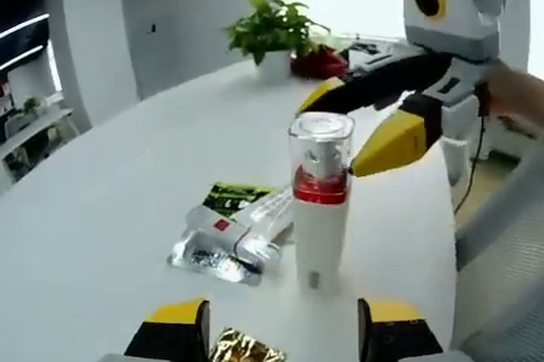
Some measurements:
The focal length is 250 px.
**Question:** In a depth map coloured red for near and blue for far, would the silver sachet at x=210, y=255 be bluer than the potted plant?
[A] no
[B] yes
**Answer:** A

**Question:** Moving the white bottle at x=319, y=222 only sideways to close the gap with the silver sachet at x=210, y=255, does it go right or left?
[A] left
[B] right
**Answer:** A

